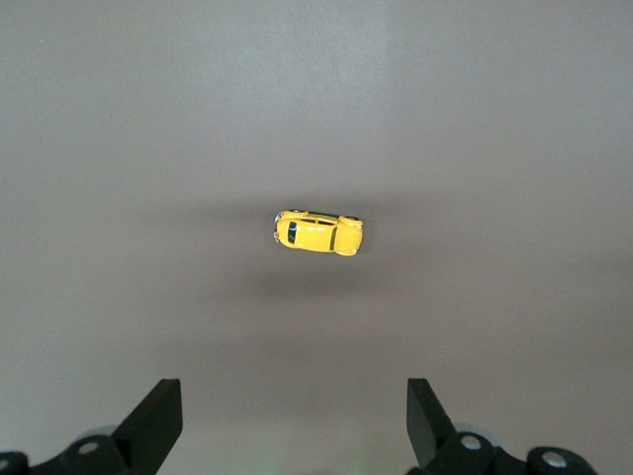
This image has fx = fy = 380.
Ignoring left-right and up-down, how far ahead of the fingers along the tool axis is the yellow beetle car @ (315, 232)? 29 cm
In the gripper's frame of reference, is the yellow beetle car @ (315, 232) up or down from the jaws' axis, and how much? 5 cm up
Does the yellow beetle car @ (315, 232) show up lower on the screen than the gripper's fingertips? no
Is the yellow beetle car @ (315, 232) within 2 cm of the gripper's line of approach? no
